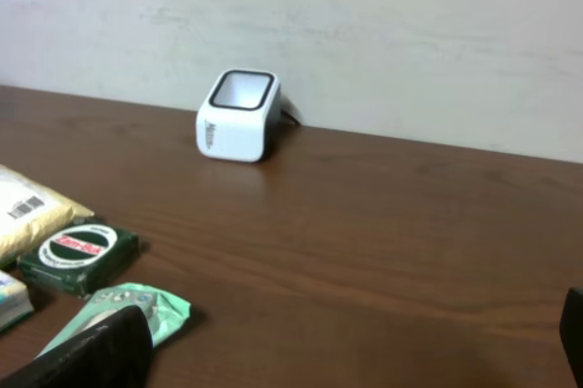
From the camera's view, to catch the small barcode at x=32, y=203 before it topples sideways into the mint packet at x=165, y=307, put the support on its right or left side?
Right.

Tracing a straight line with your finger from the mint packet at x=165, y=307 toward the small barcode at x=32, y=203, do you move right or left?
Left.

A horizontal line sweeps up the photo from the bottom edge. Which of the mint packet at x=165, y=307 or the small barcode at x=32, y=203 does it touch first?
The mint packet.

